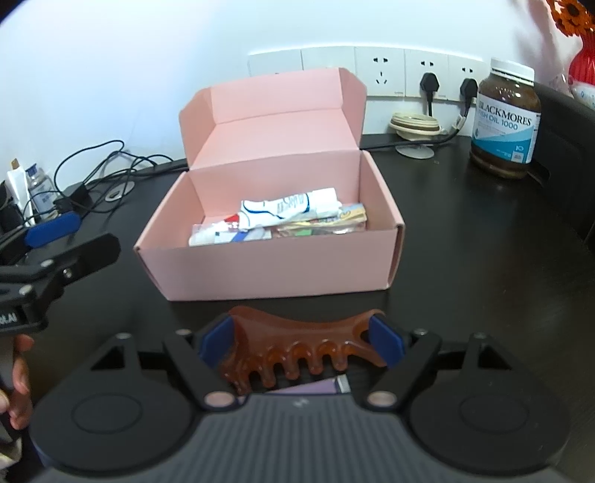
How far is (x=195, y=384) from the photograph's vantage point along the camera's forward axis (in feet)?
0.199

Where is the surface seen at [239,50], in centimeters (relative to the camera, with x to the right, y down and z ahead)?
(-9.5, -32.7, 34.6)

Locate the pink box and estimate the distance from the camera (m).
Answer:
(260, 267), 0.174 m

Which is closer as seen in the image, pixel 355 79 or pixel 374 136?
pixel 355 79

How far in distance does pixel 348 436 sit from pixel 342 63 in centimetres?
46.7

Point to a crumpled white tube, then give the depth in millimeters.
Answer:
(289, 212), 227 millimeters

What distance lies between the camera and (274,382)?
131mm

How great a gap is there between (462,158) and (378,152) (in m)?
0.134

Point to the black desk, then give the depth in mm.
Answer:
(464, 242), 218 mm

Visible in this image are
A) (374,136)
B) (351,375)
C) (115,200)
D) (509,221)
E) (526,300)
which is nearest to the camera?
(351,375)

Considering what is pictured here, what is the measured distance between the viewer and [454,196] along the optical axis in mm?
273

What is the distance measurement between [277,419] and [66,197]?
0.539m

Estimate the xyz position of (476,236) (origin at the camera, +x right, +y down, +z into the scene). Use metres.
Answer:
(0.169, -0.016, 0.222)

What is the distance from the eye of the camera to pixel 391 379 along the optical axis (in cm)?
6.3

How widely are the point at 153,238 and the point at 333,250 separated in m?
0.132

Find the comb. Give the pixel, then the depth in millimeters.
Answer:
(297,350), 132 millimeters

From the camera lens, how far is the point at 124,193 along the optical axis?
0.375m

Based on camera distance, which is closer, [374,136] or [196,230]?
[196,230]

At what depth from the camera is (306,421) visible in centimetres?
4.8

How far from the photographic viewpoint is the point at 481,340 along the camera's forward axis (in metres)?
0.077

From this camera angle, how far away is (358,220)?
0.740ft
